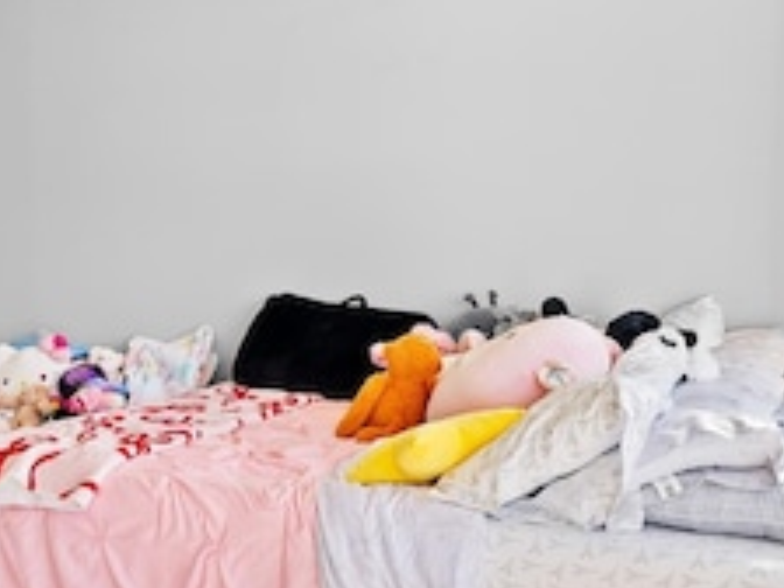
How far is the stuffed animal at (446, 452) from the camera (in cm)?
194.7
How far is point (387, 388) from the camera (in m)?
2.572
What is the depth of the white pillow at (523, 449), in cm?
180.9
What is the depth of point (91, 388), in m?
3.736
